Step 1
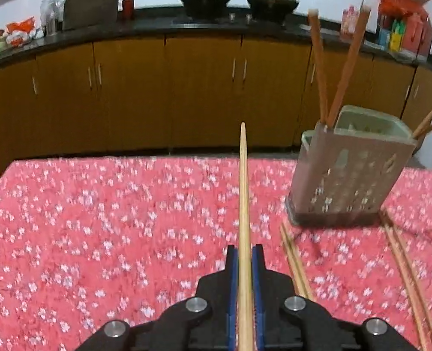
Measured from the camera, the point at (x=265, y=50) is 1.2 m away.
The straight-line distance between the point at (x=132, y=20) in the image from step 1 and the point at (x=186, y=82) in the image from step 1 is 0.7 m.
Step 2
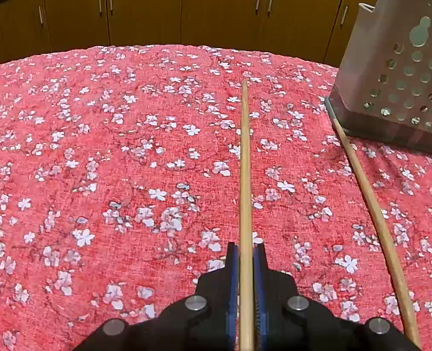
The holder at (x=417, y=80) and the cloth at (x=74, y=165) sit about 0.3 m from each other.
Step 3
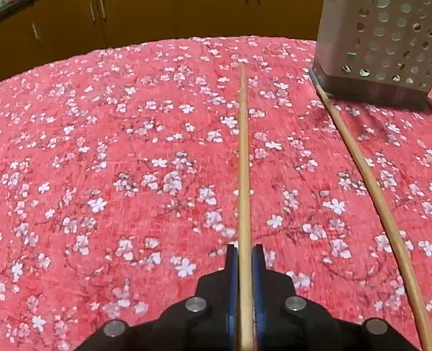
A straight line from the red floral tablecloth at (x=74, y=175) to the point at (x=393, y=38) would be 0.3 m long.
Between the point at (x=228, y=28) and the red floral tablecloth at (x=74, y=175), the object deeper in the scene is the point at (x=228, y=28).
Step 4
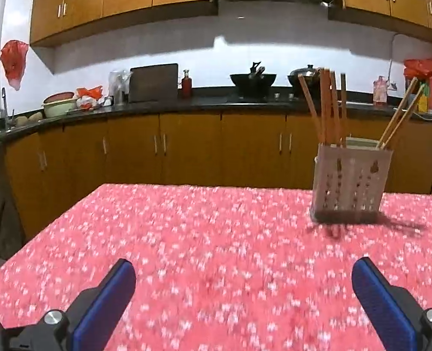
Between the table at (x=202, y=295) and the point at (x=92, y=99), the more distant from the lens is the point at (x=92, y=99).
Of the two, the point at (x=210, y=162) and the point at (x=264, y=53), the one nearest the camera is the point at (x=210, y=162).
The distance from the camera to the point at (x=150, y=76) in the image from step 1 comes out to 1.3 m.
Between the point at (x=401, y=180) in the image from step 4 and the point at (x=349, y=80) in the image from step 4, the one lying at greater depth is the point at (x=349, y=80) in the image from step 4.
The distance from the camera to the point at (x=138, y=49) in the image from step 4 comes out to 2.0 m.
